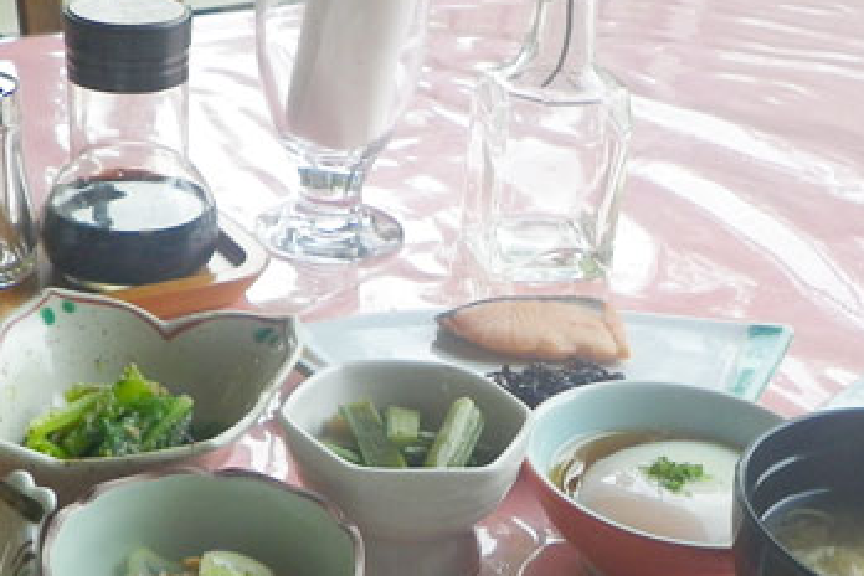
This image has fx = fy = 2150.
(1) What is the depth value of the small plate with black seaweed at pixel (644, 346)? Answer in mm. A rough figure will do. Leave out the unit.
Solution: 699
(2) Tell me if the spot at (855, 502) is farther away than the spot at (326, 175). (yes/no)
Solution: No
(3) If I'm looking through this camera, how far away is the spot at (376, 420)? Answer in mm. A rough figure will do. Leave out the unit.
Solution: 607
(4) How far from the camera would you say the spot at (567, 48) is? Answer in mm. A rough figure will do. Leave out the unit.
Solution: 741
